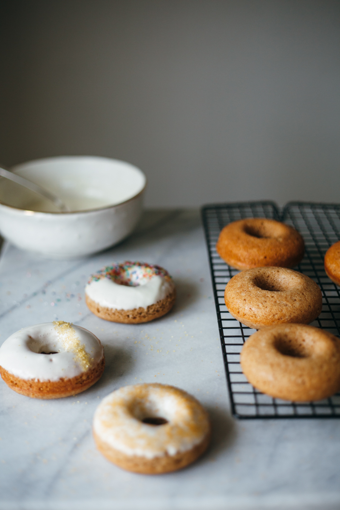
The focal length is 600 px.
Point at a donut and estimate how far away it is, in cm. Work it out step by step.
Position in the image: (151, 428)
Endpoints: (94, 426), (210, 431)
Size in pixels = √((210 - 94)² + (431 - 426)²) = 116 px
Real size ≈ 7.9 cm
Distance = focal length · real size / size in pixels = 600 · 7.9 / 116 = 40.9 cm
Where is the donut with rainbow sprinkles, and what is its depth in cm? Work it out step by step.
Position in the image: (130, 293)
Endpoints: (85, 293), (174, 290)
Size in pixels = √((174 - 85)² + (293 - 290)²) = 89 px
Real size ≈ 8.0 cm
Distance = focal length · real size / size in pixels = 600 · 8.0 / 89 = 53.9 cm
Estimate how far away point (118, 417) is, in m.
0.416
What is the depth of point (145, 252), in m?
0.656
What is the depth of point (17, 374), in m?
0.450
